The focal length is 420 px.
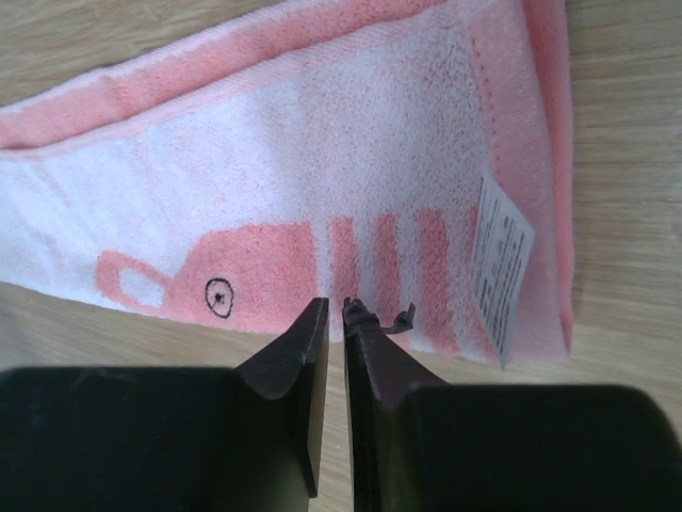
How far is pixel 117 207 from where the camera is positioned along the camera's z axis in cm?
22.2

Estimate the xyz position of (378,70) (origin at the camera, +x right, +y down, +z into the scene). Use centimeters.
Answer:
(1.1, -5.6, 12.6)

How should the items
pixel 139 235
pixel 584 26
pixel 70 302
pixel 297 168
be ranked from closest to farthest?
pixel 584 26 → pixel 297 168 → pixel 139 235 → pixel 70 302

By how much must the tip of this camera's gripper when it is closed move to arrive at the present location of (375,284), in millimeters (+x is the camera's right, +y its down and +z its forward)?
(15, -7, 11)

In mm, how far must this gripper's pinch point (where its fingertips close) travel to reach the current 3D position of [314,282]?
28

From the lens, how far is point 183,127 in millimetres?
173

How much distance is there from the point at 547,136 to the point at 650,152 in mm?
25

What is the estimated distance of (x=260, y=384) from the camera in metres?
0.071

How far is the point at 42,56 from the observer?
0.204 m

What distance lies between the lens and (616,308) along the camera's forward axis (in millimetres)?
130

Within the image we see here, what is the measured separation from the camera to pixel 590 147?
112mm

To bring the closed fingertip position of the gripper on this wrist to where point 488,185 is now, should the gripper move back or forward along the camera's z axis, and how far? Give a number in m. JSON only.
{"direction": "back", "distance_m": 0.025}

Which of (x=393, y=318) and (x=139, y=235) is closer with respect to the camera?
(x=393, y=318)

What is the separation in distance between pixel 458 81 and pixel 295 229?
0.083 metres

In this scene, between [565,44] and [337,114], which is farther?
[337,114]

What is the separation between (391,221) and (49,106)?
19.2 cm

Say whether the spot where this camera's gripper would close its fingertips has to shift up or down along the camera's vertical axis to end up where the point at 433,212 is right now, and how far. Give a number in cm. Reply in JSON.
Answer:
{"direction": "up", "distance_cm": 3.2}

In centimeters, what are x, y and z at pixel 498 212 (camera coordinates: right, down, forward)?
(4.6, -1.3, 12.3)

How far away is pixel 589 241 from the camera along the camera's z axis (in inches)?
4.88

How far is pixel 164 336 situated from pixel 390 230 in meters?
0.212

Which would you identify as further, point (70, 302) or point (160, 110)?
point (70, 302)

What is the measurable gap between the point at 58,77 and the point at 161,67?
0.081m

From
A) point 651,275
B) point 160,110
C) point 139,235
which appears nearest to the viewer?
point 651,275

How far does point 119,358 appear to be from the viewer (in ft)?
1.168

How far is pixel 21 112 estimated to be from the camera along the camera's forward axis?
0.228 meters

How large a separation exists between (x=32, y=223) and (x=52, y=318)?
15.3 centimetres

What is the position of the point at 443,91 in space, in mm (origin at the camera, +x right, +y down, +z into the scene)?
(29, -47, 119)
